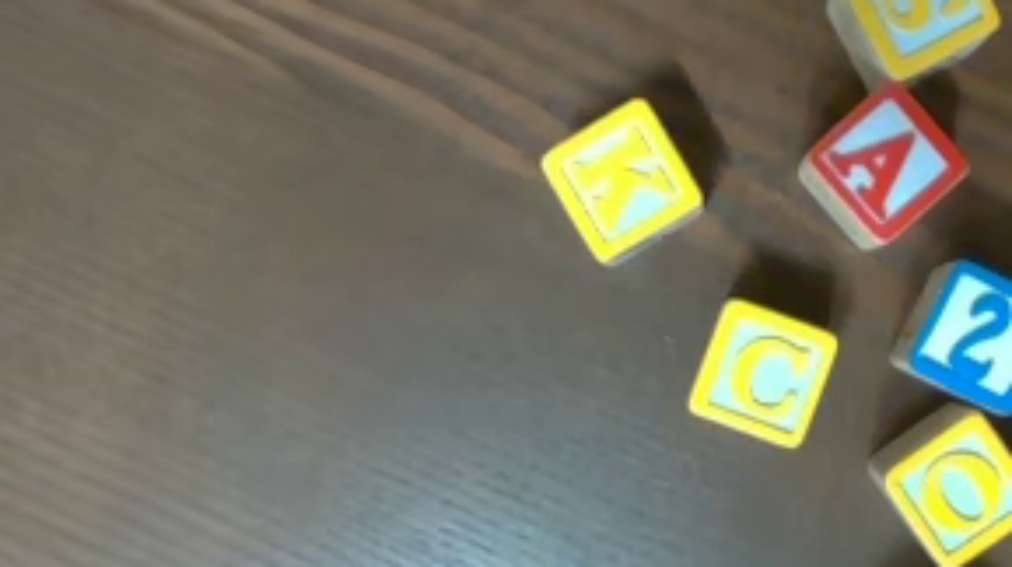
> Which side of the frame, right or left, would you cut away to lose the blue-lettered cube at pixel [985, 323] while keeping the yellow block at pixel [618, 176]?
right
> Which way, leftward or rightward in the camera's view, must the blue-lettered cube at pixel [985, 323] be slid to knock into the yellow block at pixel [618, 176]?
leftward
